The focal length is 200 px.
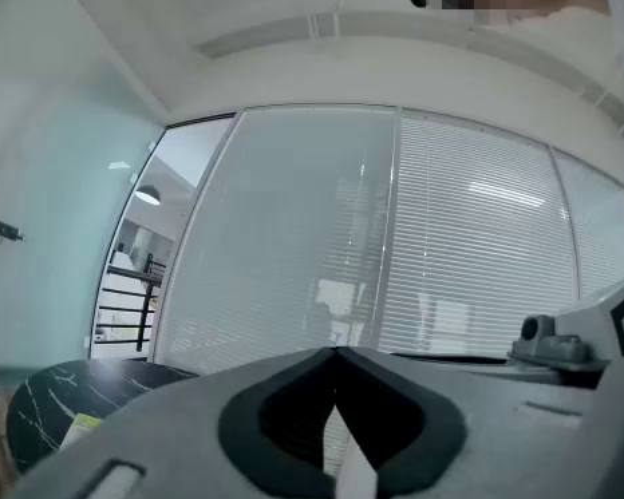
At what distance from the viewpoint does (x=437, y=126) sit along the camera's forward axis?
0.982 m

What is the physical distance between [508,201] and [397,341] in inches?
36.84

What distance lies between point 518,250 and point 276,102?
1749 millimetres

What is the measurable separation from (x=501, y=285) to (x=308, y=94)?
161.8 cm

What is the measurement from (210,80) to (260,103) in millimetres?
1047

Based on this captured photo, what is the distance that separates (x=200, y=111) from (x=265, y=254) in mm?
1540

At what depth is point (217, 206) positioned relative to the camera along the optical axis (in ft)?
3.661

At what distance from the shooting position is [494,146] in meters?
0.864

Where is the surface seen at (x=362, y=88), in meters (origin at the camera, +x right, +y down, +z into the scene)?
(0.295, -1.035, 1.071)

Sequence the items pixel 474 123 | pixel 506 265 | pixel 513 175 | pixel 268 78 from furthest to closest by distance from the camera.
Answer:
pixel 268 78 → pixel 474 123 → pixel 513 175 → pixel 506 265

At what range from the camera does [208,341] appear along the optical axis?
0.896 m

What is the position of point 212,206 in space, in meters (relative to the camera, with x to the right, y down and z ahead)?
(-0.584, -0.249, 1.126)

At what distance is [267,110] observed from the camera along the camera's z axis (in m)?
1.303

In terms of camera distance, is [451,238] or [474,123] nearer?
[451,238]

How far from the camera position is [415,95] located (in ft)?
3.235

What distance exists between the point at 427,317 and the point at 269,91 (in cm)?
180.5

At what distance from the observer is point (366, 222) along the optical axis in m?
0.899

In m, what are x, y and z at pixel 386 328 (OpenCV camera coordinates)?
(0.295, 0.321, 0.746)

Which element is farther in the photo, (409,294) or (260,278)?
(260,278)

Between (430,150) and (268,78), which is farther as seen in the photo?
(268,78)

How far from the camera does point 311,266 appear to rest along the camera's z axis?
2.937ft

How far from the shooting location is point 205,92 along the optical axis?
5.181 ft

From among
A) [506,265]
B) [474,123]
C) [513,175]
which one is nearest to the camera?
[506,265]
